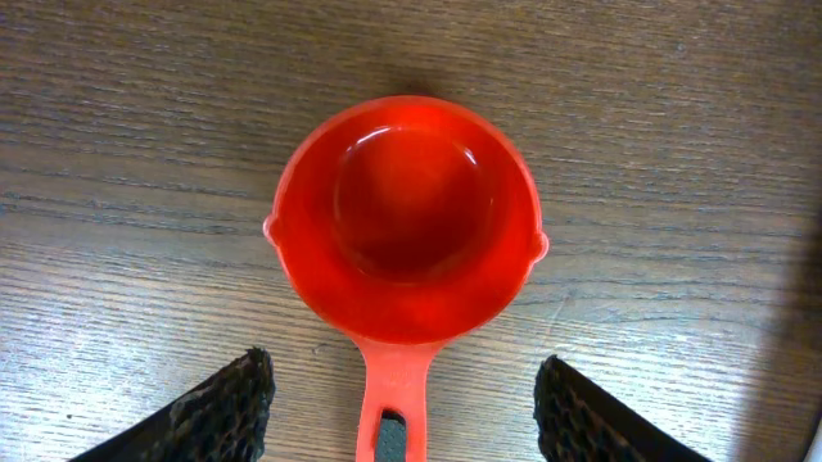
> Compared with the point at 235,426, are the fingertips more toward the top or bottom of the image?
top
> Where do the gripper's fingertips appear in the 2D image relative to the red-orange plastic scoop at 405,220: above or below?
below
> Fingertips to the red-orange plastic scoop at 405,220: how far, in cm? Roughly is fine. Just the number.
4
